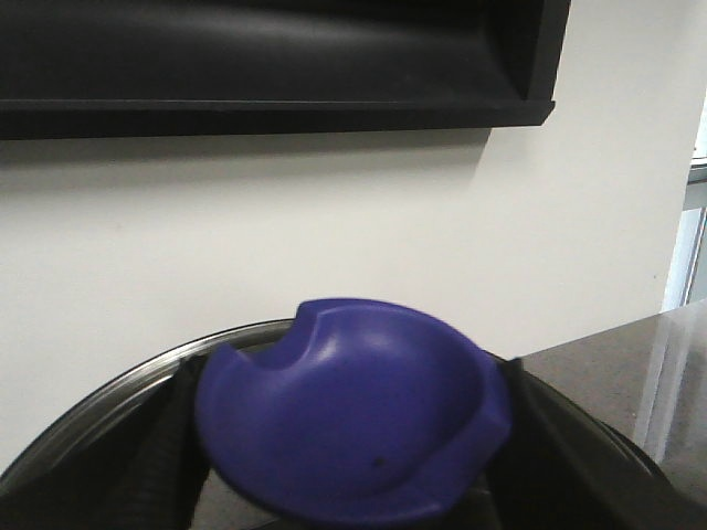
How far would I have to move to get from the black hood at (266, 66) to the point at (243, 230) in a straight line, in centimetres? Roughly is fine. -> 14cm
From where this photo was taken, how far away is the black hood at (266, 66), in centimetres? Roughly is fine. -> 39cm
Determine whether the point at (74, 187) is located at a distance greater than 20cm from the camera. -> Yes
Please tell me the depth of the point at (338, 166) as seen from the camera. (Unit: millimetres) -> 486mm
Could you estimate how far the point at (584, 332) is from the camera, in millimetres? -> 749mm
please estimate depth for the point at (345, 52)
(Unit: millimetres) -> 423mm
